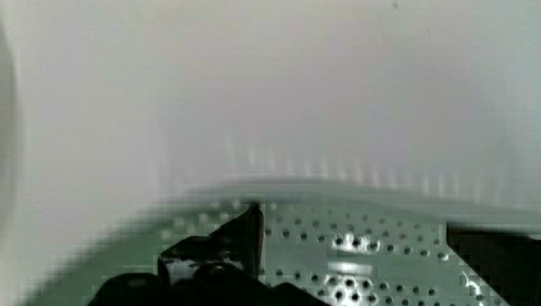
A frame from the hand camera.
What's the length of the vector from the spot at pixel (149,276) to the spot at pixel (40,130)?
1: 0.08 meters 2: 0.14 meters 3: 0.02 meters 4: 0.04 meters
2
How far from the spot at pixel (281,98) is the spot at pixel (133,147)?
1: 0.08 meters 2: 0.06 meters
1
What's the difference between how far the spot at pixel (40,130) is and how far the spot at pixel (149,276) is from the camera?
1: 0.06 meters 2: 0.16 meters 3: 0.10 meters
3
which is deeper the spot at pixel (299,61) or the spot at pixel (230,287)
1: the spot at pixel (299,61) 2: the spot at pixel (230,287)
1
